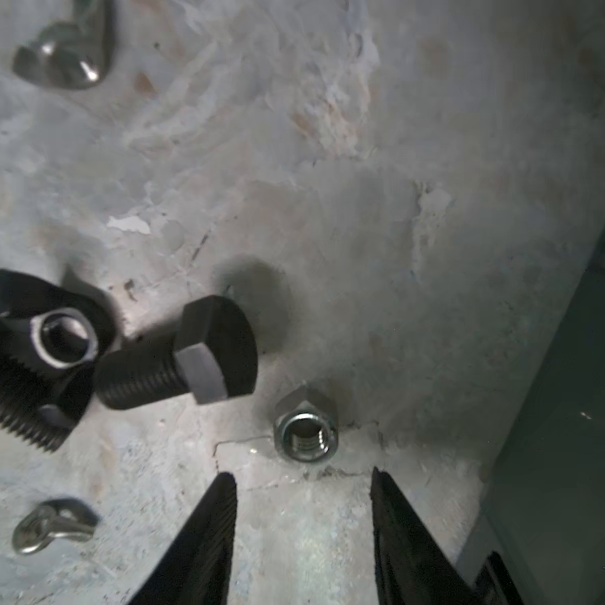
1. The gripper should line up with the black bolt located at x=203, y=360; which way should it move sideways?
left
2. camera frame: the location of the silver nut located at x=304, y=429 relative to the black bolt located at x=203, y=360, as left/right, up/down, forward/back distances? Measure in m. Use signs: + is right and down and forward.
+0.024, +0.024, +0.025
